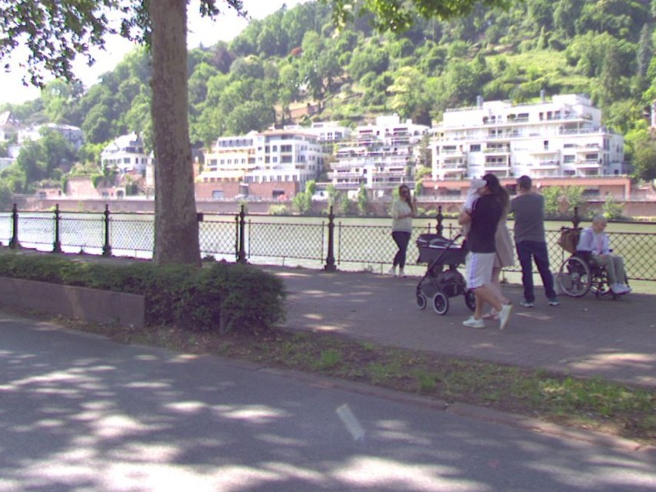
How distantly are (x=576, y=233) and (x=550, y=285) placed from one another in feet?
4.76

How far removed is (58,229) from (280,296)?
1392cm

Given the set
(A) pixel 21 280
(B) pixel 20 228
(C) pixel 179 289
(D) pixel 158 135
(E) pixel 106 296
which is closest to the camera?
(C) pixel 179 289

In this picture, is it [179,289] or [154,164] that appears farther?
[154,164]

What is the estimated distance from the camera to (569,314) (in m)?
9.71

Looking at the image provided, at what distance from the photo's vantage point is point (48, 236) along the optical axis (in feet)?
67.0

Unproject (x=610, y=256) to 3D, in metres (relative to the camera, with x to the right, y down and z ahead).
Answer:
(3.97, 0.13, 11.00)

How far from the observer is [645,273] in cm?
1175

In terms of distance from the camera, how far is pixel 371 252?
1486cm

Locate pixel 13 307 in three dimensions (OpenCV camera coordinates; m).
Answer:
(-4.43, 0.84, 10.50)

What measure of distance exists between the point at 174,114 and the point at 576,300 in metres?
6.40

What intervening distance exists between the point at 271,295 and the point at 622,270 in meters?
5.64

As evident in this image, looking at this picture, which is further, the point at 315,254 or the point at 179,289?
the point at 315,254

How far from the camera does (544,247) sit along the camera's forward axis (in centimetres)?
1035

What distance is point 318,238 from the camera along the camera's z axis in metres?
15.7

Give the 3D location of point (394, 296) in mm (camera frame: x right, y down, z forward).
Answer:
(982, 715, 11546)

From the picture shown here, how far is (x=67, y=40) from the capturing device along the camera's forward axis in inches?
929

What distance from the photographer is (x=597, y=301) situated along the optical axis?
423 inches

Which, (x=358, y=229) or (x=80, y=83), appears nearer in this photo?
(x=358, y=229)

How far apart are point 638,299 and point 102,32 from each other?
17.0m

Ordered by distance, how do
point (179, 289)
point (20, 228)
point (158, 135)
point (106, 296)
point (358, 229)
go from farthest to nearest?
1. point (20, 228)
2. point (358, 229)
3. point (158, 135)
4. point (106, 296)
5. point (179, 289)

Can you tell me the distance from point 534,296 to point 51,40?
2234cm

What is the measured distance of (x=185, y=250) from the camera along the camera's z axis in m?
11.5
